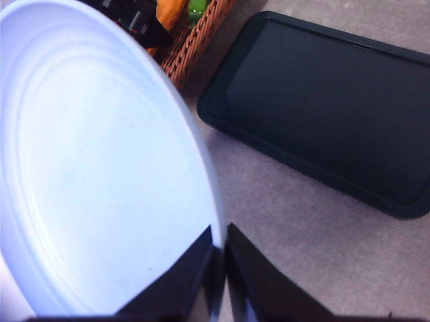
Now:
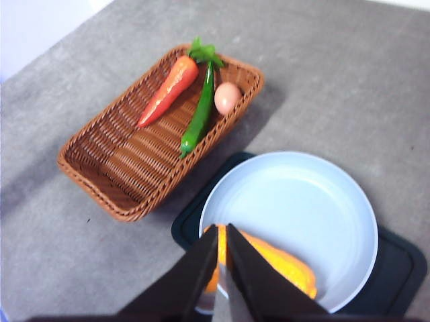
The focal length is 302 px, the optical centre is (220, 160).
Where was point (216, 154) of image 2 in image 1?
[229, 23]
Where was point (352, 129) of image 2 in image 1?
out of view
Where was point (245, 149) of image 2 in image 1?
[263, 9]
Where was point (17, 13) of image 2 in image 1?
out of view
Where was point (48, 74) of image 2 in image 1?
out of view
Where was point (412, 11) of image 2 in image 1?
out of view
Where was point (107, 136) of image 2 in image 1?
hidden
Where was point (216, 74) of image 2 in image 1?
out of view
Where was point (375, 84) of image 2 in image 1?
out of view
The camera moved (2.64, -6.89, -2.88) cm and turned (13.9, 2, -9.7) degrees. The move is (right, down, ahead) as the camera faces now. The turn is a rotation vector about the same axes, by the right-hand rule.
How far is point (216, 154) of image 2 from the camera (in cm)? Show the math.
Match in image 1: (229, 23)
Lens distortion: small
Without the rotation = (229, 23) rotated by (-13.9, -2, 9.7) degrees = (234, 106)
Disparity in y = 106 - 154 = -48 px
Pixels from centre = 106 - 160 = -54 px
Depth = (focal length · move down - pixels from centre · move ahead) / disparity = (302 · (-6.89) - (-54) · (-2.88)) / (-48) = (-2080.78 - 155.52) / (-48) = -2236.3 / (-48) = 46.6 cm
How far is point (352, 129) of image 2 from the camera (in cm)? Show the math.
Match in image 1: out of view, so can't triangulate
Depth ≈ 44.3 cm
